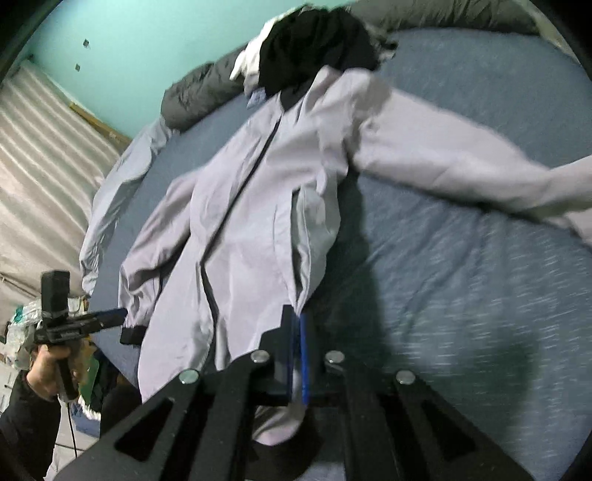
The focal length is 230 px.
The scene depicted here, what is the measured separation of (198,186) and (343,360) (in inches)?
15.27

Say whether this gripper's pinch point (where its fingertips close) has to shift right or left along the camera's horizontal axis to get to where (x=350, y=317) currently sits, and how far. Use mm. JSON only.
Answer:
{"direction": "right", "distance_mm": 46}

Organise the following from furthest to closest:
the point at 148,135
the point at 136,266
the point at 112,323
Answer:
the point at 148,135, the point at 136,266, the point at 112,323

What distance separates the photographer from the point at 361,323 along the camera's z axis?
177mm

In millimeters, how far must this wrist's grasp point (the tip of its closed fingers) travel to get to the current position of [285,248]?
47

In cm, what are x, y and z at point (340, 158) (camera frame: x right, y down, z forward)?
(4.9, -10.5, 23.2)

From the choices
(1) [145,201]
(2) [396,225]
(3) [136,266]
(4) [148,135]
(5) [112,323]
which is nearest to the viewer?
(2) [396,225]

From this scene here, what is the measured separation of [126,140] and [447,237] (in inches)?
92.03

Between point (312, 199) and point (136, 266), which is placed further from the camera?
point (136, 266)

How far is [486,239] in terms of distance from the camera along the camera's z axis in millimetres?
150

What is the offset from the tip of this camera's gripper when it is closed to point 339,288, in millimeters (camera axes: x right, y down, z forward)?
(39, -4, 73)

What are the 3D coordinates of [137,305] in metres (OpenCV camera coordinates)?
(-0.329, 0.110, 0.382)

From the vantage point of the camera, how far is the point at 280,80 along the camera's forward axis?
478 millimetres

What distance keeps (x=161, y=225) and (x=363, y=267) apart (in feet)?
1.31

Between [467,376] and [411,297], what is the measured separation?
82 mm

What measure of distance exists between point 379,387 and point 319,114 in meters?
0.27

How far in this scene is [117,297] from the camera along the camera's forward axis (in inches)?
19.82

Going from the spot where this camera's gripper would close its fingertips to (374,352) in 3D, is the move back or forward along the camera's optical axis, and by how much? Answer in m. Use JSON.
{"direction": "forward", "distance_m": 0.030}

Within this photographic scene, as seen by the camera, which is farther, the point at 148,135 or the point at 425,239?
the point at 148,135

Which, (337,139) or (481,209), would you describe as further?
(337,139)

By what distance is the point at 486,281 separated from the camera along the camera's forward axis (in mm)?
132

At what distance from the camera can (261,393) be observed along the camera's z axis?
0.217ft

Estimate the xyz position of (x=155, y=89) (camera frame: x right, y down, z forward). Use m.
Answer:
(-0.962, -1.126, 1.028)

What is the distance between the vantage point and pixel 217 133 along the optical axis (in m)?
0.65

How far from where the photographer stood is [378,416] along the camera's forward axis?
0.162ft

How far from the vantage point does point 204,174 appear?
384 mm

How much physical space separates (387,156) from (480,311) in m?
0.17
